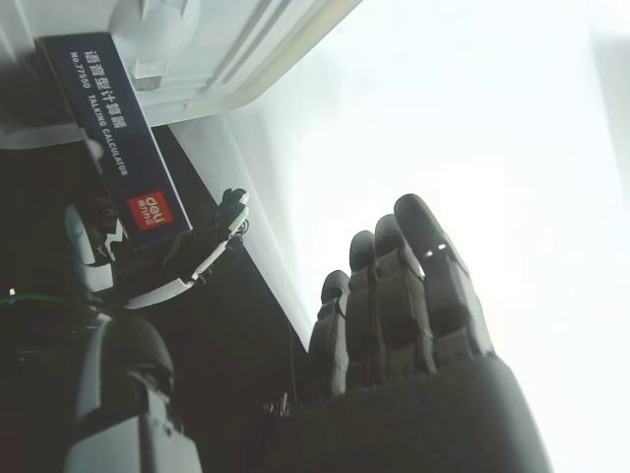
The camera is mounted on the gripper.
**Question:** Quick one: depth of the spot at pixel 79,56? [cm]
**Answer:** 17.9 cm

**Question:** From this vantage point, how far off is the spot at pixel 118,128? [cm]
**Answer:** 19.3 cm

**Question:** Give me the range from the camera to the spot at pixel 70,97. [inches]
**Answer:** 7.1 in

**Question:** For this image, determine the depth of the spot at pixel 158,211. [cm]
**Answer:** 20.8 cm

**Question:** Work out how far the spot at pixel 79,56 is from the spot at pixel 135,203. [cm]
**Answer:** 9.3 cm

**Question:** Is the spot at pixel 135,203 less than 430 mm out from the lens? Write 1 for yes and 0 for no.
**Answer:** 1

